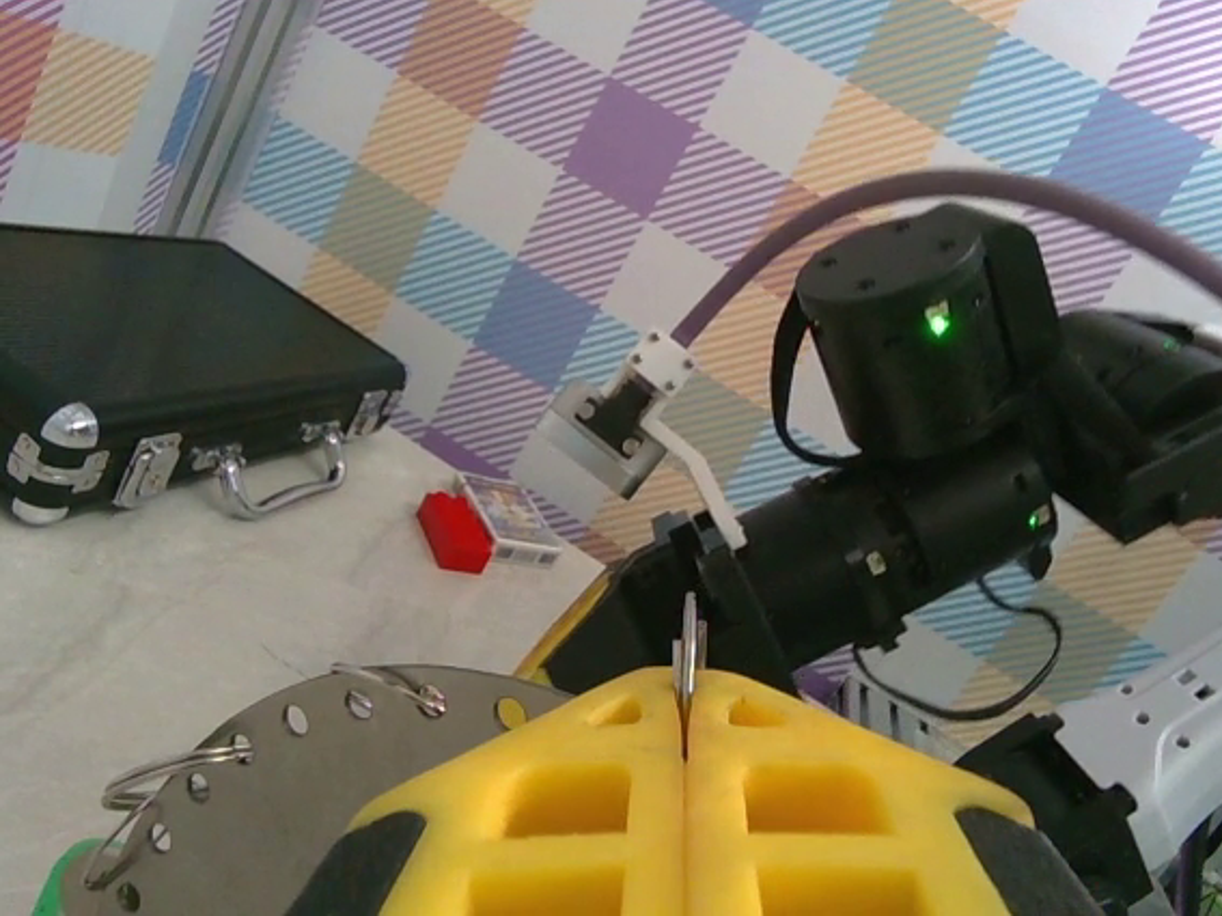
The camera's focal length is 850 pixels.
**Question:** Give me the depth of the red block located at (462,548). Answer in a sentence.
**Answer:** Measured from the camera, the red block located at (462,548) is 560 millimeters away.

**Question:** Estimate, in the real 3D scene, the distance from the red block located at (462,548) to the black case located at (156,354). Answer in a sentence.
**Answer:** The distance of the red block located at (462,548) from the black case located at (156,354) is about 214 millimeters.

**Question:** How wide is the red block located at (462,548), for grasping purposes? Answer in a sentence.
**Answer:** Side to side, the width of the red block located at (462,548) is about 40 millimeters.

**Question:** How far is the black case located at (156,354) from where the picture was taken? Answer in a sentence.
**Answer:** In this image, the depth of the black case located at (156,354) is roughly 467 millimeters.

